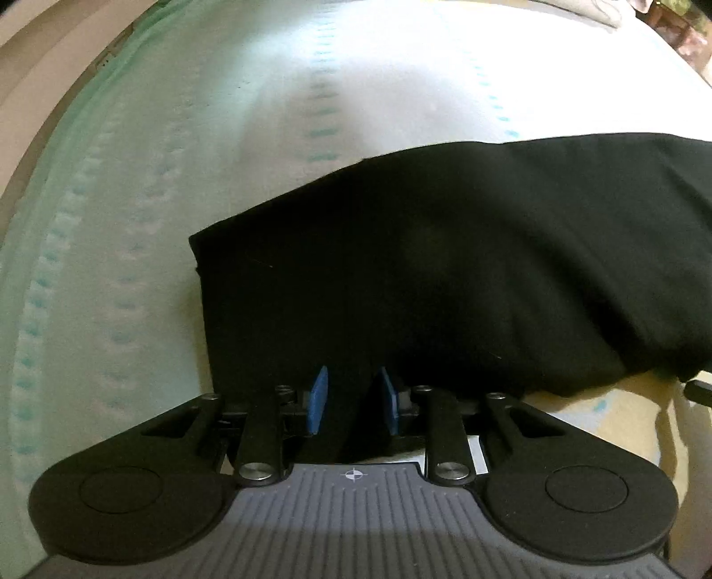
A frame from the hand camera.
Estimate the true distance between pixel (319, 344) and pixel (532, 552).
0.125 metres
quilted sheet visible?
yes
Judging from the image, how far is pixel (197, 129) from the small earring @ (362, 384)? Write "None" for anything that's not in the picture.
None
